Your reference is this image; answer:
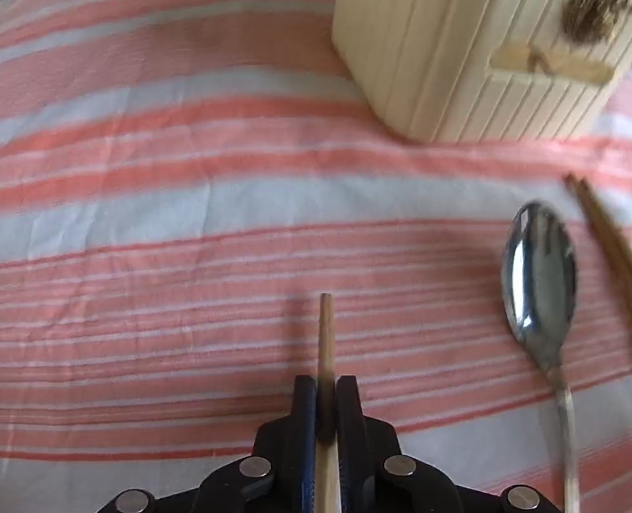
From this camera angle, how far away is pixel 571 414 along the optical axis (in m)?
0.127

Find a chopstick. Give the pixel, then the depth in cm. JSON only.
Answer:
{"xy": [325, 338], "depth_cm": 12.9}

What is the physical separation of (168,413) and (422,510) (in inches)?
3.50

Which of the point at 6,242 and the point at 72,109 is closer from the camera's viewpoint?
the point at 6,242

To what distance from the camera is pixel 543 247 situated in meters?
0.141

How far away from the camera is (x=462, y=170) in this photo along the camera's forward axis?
0.185m

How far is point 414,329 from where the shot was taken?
14.1cm

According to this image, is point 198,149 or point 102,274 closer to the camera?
point 102,274

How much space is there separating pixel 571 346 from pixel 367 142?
0.434 feet

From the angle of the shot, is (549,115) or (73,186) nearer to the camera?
(73,186)

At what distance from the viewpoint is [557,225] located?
14.3 cm

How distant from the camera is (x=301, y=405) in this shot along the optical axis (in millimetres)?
99

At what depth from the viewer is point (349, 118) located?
0.630 ft

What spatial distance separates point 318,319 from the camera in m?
0.139

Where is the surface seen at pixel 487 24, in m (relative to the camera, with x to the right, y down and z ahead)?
(0.067, -0.094, 0.128)

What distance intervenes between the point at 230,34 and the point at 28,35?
197 millimetres

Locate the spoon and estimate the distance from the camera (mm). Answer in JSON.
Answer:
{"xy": [542, 273], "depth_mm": 139}

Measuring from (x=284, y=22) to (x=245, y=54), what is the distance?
0.168ft

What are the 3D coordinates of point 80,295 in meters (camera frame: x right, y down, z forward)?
(-0.091, 0.013, 0.134)
